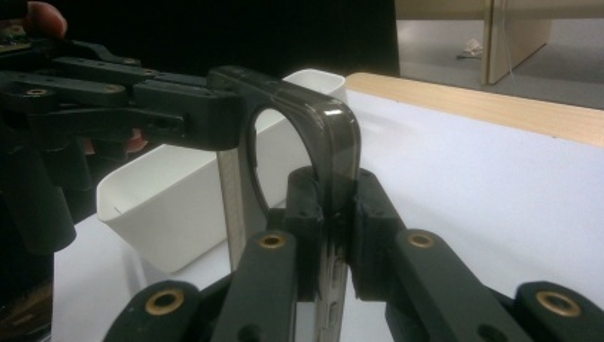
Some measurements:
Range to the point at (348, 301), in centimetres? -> 24.3 cm
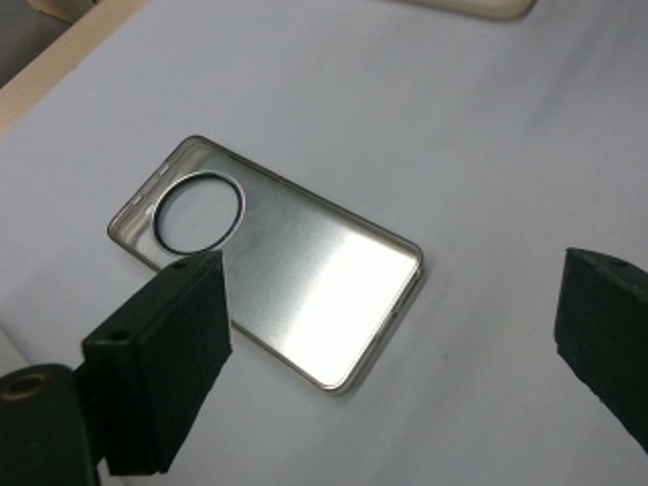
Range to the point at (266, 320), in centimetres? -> 21.6 cm
